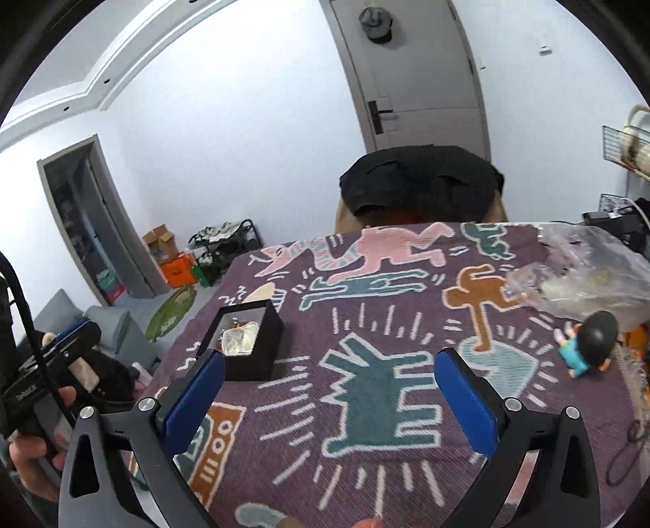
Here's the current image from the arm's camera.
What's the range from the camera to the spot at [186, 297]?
87 inches.

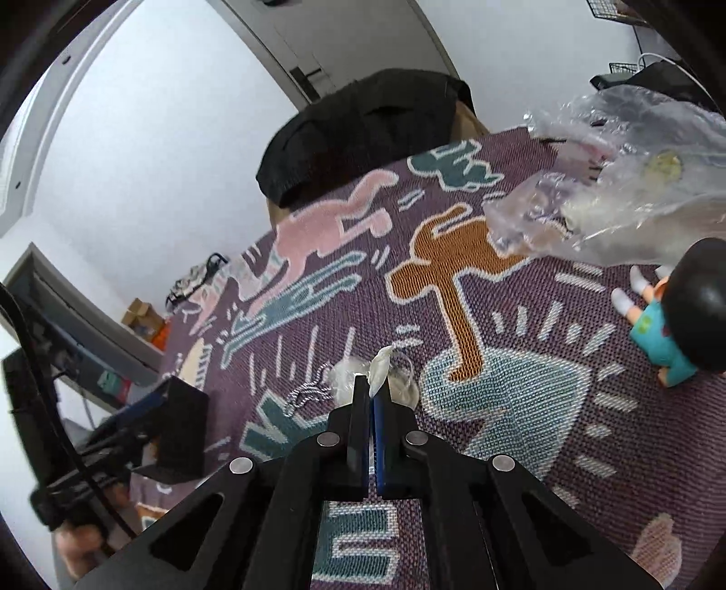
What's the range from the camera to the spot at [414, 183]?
13 inches.

